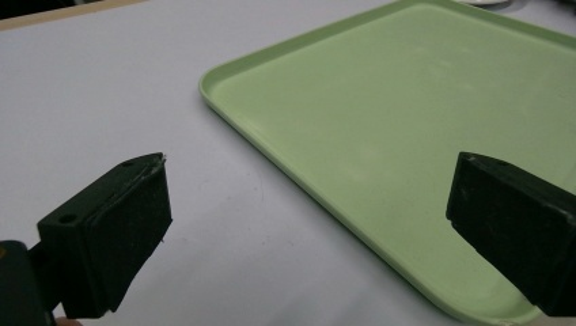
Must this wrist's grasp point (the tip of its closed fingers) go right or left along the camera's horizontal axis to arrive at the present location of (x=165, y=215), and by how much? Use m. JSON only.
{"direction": "left", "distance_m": 0.047}

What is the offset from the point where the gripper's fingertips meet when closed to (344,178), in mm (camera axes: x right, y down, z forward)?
(27, 8, 84)

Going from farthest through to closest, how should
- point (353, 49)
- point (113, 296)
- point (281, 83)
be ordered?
point (353, 49), point (281, 83), point (113, 296)

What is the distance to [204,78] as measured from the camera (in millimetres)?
251

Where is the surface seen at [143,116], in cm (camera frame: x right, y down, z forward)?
(-11.6, -3.8, 23.5)

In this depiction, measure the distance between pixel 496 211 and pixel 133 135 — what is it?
226mm

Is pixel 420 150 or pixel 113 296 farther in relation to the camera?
pixel 420 150

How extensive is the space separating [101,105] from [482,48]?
1.299 ft

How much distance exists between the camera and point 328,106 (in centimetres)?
24.5

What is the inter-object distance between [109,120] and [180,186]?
95 millimetres

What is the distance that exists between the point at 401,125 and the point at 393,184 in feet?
0.204

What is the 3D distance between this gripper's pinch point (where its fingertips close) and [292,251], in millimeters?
71

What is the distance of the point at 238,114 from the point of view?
0.767 feet

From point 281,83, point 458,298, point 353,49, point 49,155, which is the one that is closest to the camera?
point 458,298

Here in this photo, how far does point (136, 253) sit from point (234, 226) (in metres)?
0.099

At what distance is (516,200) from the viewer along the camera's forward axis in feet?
0.239

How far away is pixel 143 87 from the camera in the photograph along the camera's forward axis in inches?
10.28

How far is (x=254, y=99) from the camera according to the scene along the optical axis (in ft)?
0.814

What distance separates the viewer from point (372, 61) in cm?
29.9

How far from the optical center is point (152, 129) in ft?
0.740

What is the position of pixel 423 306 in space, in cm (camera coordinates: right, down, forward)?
(6.7, 7.1, 14.6)

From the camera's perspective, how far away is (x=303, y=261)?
16.0 cm

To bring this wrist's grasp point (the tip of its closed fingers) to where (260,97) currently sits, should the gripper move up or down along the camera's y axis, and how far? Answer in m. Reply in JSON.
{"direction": "up", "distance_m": 0.058}

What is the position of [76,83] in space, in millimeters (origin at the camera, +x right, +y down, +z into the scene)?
(-189, -71, 262)

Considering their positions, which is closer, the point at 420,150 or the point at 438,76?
the point at 420,150

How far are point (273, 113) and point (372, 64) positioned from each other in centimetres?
12.7

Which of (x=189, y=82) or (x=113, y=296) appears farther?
(x=189, y=82)
